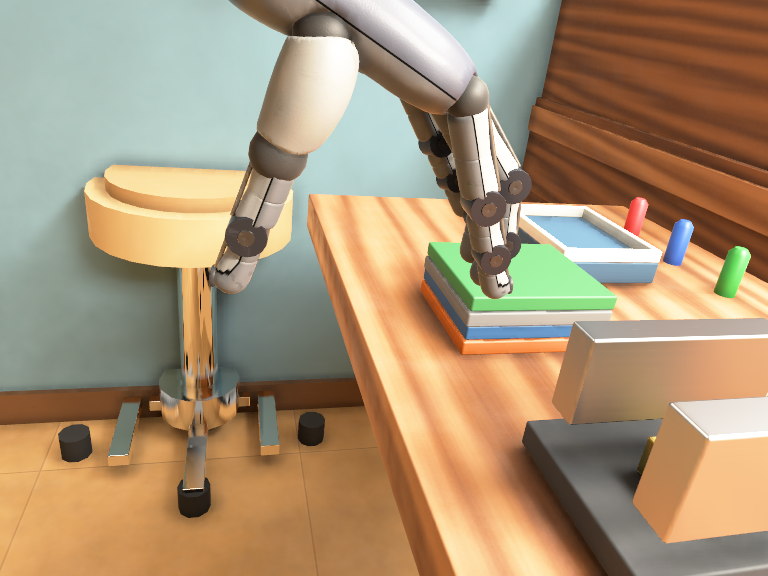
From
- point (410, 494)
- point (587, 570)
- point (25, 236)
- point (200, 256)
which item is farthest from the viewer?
point (25, 236)

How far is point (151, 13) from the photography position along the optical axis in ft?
3.912

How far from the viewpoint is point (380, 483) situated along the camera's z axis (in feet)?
4.750

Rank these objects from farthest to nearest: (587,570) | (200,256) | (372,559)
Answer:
(372,559) > (200,256) > (587,570)

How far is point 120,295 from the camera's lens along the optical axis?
143.3 cm

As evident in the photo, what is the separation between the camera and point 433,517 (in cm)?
31.8

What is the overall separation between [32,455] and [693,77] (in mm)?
1611

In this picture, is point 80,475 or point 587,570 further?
point 80,475

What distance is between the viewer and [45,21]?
45.59 inches

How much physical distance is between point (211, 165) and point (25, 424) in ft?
2.733

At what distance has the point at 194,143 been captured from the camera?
131.9 centimetres

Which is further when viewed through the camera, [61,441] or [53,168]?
[61,441]

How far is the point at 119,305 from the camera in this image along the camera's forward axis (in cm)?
144.4

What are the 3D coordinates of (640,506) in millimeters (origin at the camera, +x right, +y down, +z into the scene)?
(116, 99, 267)

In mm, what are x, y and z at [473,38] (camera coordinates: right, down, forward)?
(207, -577, 1357)

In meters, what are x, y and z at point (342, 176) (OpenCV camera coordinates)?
(-0.101, -0.271, 1.429)

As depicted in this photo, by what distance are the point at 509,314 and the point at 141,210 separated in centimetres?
89.9

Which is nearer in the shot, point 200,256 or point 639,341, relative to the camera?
point 639,341

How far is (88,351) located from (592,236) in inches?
50.28

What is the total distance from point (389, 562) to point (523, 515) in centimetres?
102.4

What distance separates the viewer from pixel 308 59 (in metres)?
0.198

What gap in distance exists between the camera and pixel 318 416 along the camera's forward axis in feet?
5.130

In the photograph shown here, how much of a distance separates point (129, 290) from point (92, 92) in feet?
1.518
